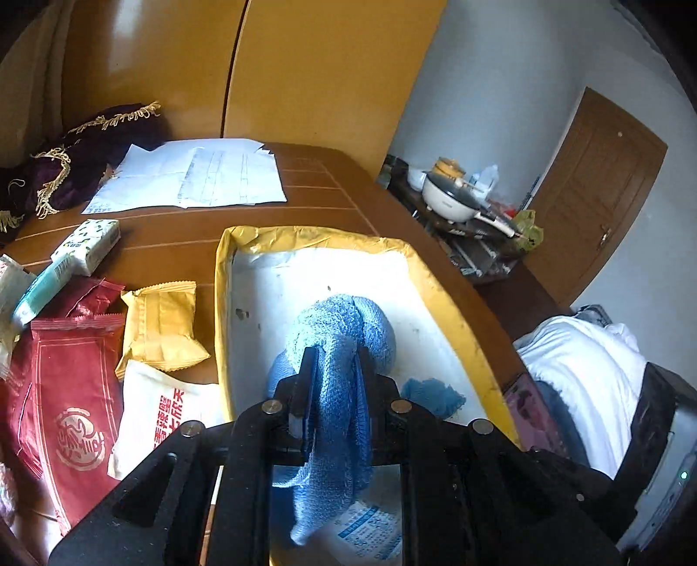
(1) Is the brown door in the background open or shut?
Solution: The brown door is shut.
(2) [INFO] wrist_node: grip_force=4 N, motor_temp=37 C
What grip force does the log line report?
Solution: 4 N
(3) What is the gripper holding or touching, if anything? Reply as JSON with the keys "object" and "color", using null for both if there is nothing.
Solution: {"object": "cloth", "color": "blue"}
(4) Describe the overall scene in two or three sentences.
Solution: A robot gripper is working at a brown wooden table in a room with pale walls. On the table are an open box with a yellow rim, several small packets, some sheets of paper and a dark cloth with gold trim. In the background, a pan sits among clutter on a stand near a door, with a white cloth heaped nearby.
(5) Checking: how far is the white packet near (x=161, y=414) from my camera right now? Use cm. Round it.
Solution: 12
